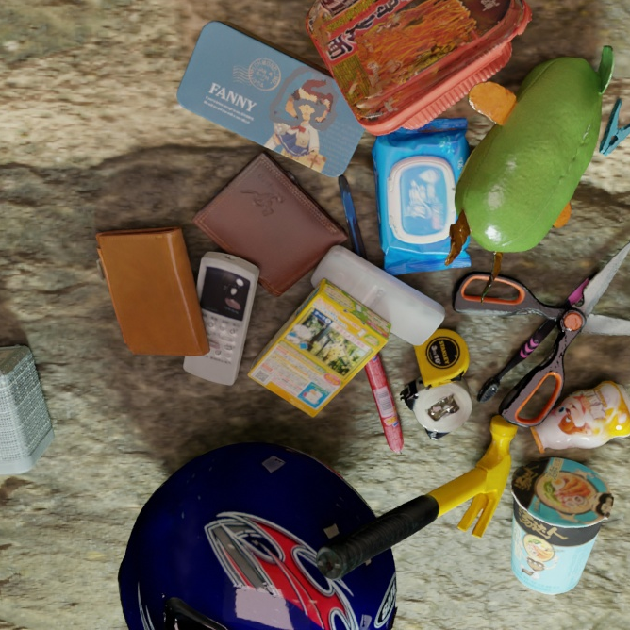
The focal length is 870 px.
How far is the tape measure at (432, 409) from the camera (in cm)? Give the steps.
Opposite edges: (417, 378), (454, 430)
Actual size parallel to the image plane ≈ 6.9 cm
Size in pixels = √((454 - 417)² + (430 - 378)²) = 64 px
Distance from the camera = focal length · actual size / size in pixels = 870 · 6.9 / 64 = 93.8 cm
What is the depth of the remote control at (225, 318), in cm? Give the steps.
Opposite edges: (232, 254), (207, 380)
Actual size parallel to the image plane ≈ 13.0 cm
Size in pixels = √((232 - 207)² + (380 - 254)²) = 128 px
Distance from the camera = focal length · actual size / size in pixels = 870 · 13.0 / 128 = 88.4 cm
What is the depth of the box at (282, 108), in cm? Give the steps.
Opposite edges: (190, 58), (359, 141)
Actual size parallel to the image plane ≈ 17.5 cm
Size in pixels = √((359 - 190)² + (141 - 58)²) = 188 px
Distance from the camera = focal length · actual size / size in pixels = 870 · 17.5 / 188 = 81.0 cm
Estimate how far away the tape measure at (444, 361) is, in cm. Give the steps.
Opposite edges: (441, 328), (441, 384)
Actual size parallel to the image plane ≈ 5.9 cm
Size in pixels = 384 - 328 = 56 px
Distance from the camera = focal length · actual size / size in pixels = 870 · 5.9 / 56 = 91.7 cm
